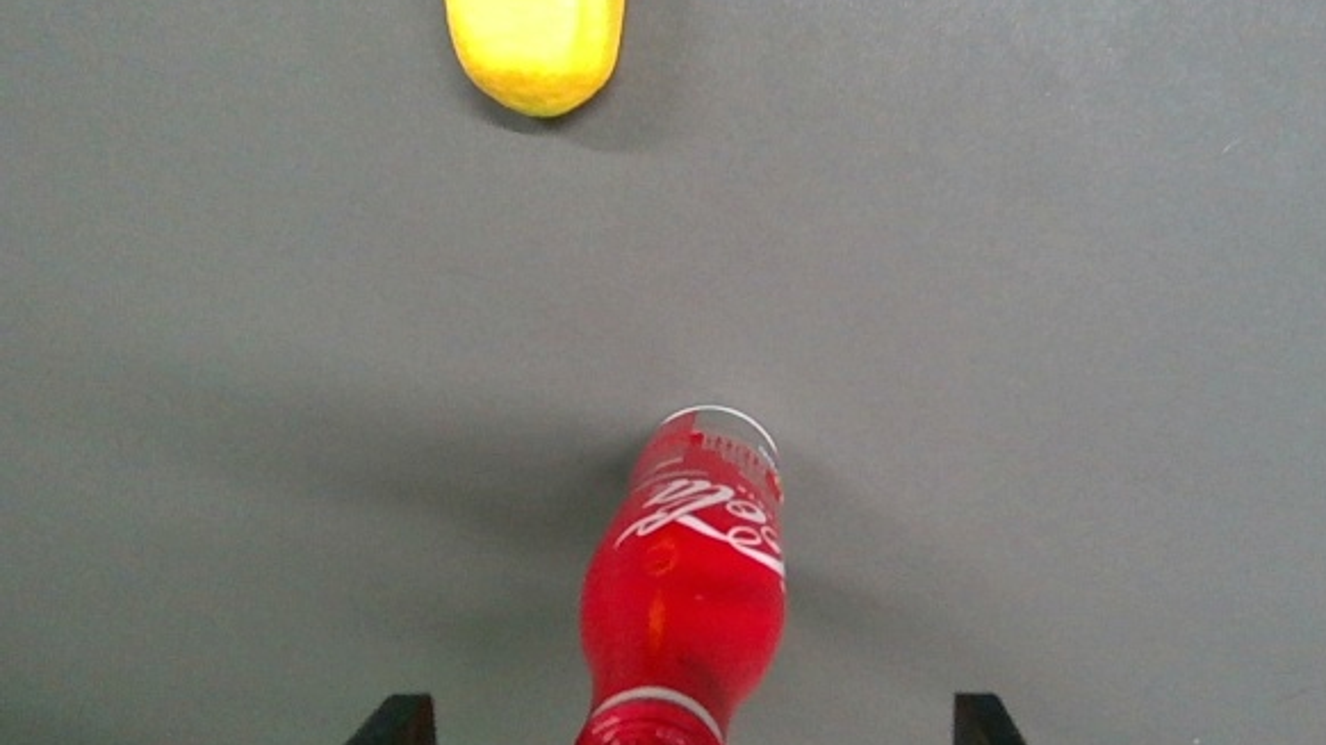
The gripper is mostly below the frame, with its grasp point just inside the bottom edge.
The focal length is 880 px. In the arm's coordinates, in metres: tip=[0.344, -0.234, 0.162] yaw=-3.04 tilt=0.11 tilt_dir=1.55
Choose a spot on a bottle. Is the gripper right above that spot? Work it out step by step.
Bottle: pixel (686, 572)
Where the gripper would land: (684, 710)
Offset right in the image ~ -0.002 m
Offset up in the image ~ 0.011 m
Image right, in the arm's axes = (cos(yaw), sin(yaw)) = (cos(-3.04), sin(-3.04)) = (-0.995, -0.101)
Image up, in the arm's axes = (-sin(yaw), cos(yaw)) = (0.101, -0.995)
Move = offset right * image right + offset up * image up = -0.002 * (-0.995, -0.101) + 0.011 * (0.101, -0.995) = (0.003, -0.011) m
New position = tip + move = (0.344, -0.234) + (0.003, -0.011) = (0.347, -0.245) m
Length of the move = sqrt(0.003**2 + (-0.011)**2) = 0.011 m
Lined up (within 0.02 m)? 0.011 < 0.02, so yes
